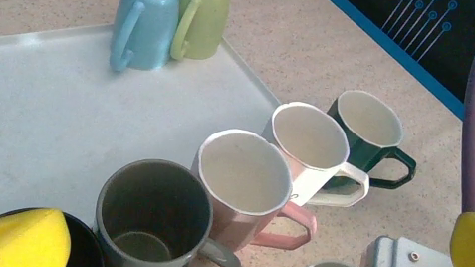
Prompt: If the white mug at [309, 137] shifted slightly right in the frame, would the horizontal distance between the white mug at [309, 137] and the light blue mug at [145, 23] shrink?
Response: No

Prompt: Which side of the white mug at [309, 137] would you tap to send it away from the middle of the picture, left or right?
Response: Left

